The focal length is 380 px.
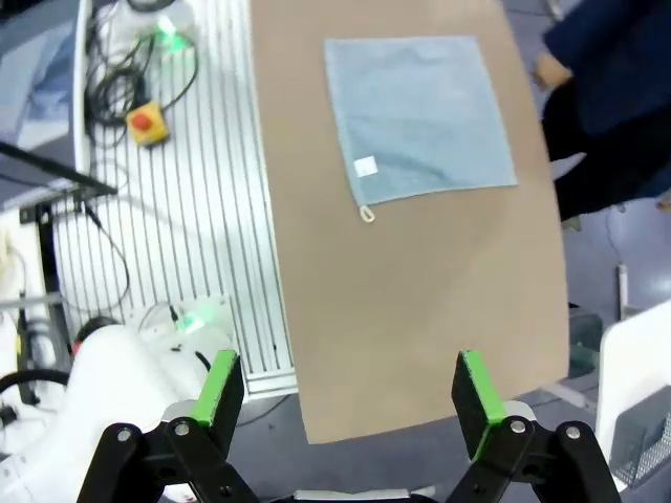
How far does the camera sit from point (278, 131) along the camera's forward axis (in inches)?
25.76

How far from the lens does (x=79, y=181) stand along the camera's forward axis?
535mm

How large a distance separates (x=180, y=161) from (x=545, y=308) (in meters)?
0.849

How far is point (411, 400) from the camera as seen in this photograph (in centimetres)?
68.6

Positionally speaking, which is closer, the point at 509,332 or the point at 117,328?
the point at 117,328

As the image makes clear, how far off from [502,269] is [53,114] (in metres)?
1.053

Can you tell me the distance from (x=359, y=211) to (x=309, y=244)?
0.106 meters

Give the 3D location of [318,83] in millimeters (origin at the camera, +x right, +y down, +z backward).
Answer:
(-35, -333, -664)

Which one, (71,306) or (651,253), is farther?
(651,253)

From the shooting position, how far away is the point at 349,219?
0.670 metres

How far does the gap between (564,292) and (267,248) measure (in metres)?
0.655

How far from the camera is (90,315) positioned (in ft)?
2.429

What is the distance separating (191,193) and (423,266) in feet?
1.646

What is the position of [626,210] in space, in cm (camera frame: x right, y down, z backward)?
(172.1, -29.9, -178.4)

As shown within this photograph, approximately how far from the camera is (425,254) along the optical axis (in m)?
0.687

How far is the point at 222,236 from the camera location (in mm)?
777

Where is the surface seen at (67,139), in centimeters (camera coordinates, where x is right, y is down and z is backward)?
(-60.3, -27.0, -67.1)

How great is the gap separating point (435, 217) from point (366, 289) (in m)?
0.187

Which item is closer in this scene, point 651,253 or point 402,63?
point 402,63

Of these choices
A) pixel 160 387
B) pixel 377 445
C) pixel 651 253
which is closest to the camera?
pixel 160 387

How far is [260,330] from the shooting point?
2.582ft

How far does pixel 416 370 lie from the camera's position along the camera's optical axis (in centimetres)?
68.7

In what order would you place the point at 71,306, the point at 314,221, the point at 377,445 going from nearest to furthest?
the point at 314,221 → the point at 71,306 → the point at 377,445
